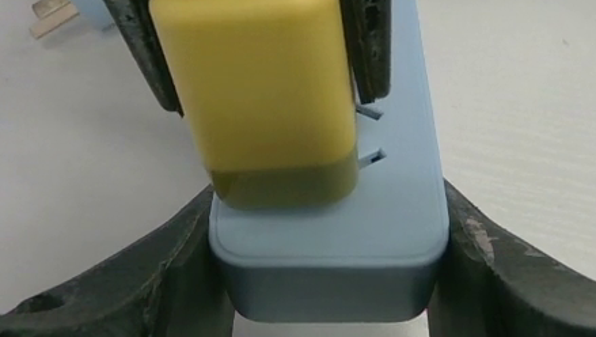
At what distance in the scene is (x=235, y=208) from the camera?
105mm

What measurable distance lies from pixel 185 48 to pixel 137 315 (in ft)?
0.111

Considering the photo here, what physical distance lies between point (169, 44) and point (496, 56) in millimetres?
177

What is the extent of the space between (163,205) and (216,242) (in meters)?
0.099

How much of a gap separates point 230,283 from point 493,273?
4.7 cm

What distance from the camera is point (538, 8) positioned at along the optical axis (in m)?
0.237

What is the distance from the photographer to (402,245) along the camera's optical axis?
0.328 feet

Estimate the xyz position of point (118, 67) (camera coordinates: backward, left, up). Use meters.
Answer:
(-0.229, 0.069, 0.039)

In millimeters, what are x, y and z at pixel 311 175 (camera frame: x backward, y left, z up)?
(-97, -2, -1)

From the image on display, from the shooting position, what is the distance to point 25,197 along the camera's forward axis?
0.665ft

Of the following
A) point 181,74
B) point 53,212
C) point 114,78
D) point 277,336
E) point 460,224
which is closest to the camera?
point 181,74

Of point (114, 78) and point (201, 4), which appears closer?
point (201, 4)

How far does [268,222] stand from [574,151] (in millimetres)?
143

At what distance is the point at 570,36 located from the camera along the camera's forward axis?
0.229 m

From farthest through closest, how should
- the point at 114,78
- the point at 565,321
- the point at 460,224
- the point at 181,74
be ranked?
the point at 114,78 > the point at 460,224 > the point at 181,74 > the point at 565,321

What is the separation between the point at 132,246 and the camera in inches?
3.98

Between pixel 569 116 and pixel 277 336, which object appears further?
pixel 569 116

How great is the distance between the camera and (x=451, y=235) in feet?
0.339

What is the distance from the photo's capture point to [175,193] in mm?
201

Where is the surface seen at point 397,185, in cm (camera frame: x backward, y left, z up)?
(-10.7, -1.8, -0.3)

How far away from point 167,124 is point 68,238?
0.050 metres

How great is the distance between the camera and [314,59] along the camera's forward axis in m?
0.079

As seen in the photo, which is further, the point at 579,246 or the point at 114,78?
the point at 114,78
